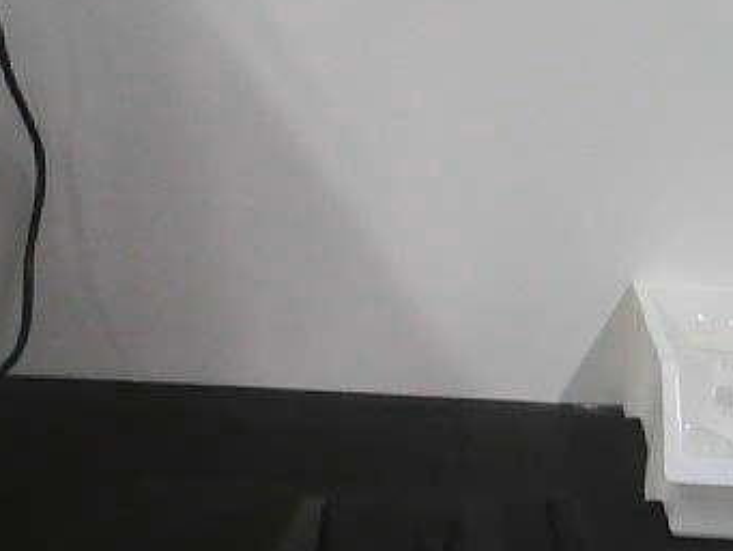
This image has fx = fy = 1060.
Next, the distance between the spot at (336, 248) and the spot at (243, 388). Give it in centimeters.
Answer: 14.8 cm
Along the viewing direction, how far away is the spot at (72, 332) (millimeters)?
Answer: 921 mm
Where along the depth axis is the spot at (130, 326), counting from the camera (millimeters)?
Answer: 916 mm
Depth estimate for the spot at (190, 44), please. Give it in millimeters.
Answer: 839 mm
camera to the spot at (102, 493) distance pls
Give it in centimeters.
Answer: 74.5 cm
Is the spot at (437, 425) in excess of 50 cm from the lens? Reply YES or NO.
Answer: YES
